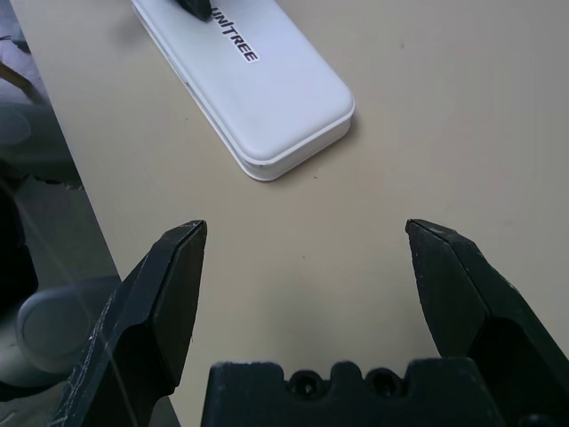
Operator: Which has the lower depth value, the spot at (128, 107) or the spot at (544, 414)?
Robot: The spot at (544, 414)
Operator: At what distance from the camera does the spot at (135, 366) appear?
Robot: Approx. 76 mm
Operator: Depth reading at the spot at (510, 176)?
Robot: Approx. 239 mm
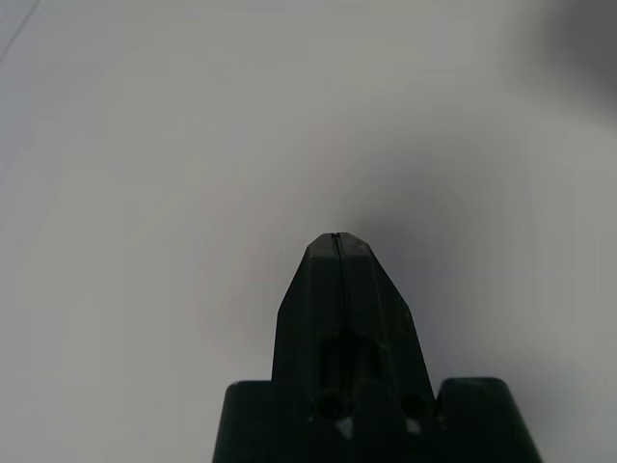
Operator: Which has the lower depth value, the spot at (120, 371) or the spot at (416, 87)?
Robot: The spot at (416, 87)
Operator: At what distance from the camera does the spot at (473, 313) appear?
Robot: Approx. 138 mm
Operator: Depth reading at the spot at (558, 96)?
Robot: Approx. 141 mm
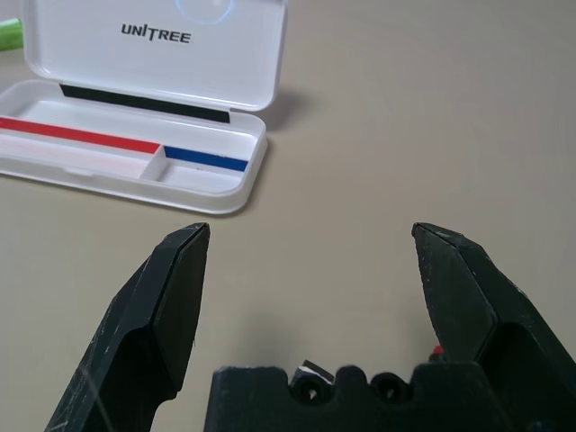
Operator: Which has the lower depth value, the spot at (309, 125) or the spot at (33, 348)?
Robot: The spot at (33, 348)
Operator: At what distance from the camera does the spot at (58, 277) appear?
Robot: Approx. 165 mm
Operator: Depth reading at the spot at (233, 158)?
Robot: Approx. 236 mm
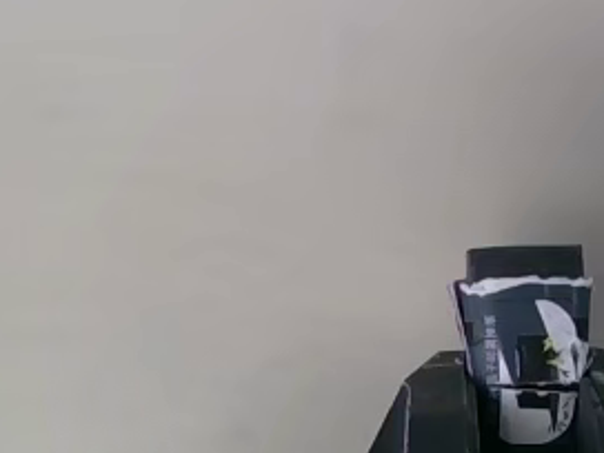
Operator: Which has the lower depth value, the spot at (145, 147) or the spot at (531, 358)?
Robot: The spot at (531, 358)
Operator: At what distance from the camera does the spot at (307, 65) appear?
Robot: Approx. 160 mm
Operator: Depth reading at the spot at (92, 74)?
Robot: Approx. 162 mm
